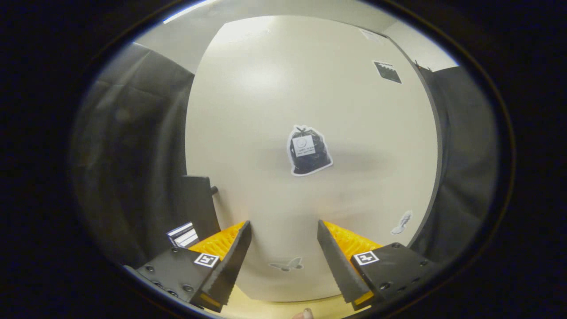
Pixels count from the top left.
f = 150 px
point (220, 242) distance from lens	9 cm.
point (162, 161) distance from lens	41 cm.
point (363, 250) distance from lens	8 cm.
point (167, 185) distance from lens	43 cm.
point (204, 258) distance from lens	6 cm.
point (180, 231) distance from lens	38 cm.
